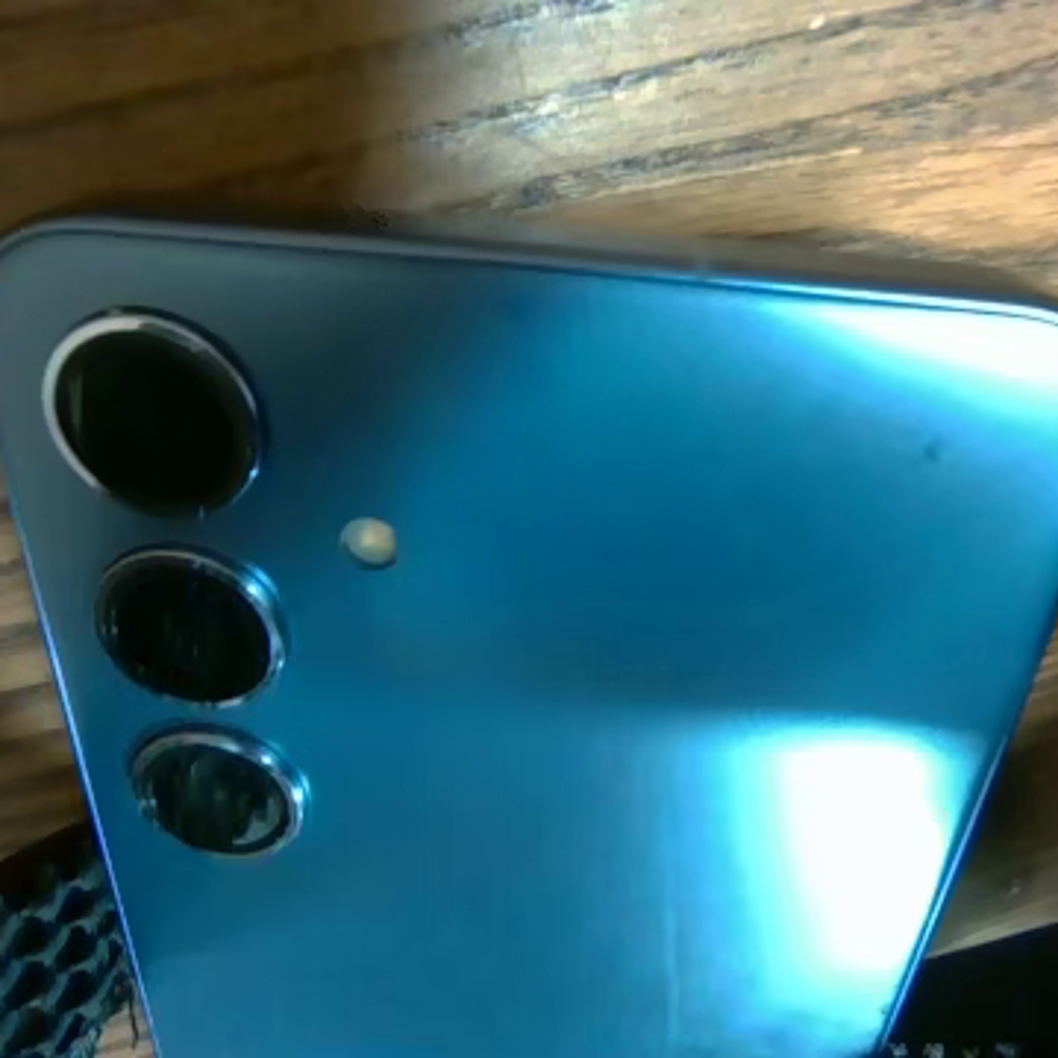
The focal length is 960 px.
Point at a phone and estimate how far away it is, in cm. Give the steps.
Location: (556, 539)
Edges: (48, 637), (1047, 637)
Span in the image = 1047 - 48 = 999 px
Actual span ≈ 8.1 cm
Distance = focal length * actual span / span in the image = 960 * 8.1 / 999 = 7.8 cm
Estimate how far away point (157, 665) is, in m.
0.075
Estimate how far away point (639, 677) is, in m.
0.078
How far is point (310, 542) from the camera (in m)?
0.071
